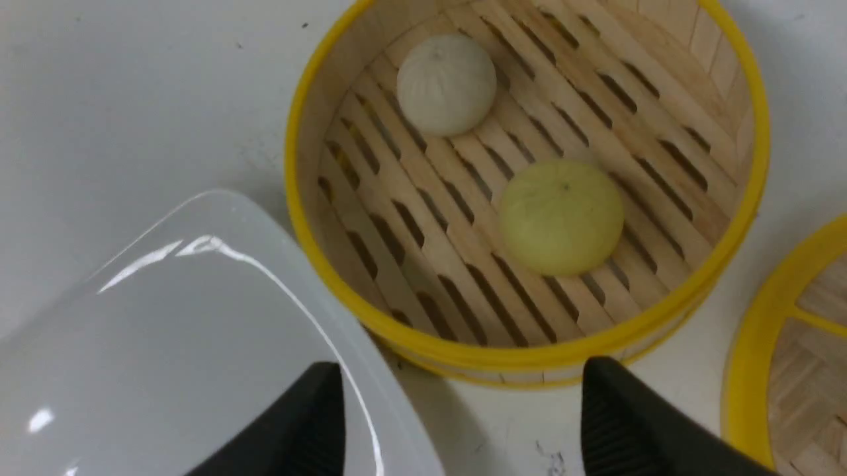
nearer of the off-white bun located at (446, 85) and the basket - the basket
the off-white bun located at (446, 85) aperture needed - 0.05 m
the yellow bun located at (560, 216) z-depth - 0.26 m
